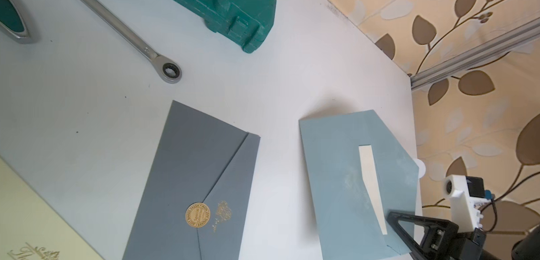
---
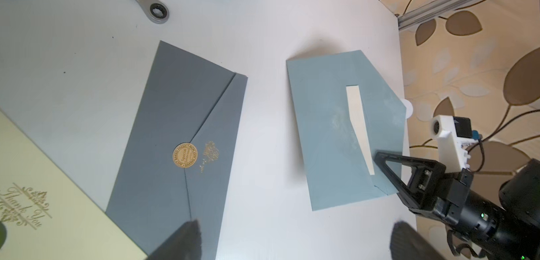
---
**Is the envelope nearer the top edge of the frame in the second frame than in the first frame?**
yes

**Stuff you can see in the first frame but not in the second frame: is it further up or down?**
up

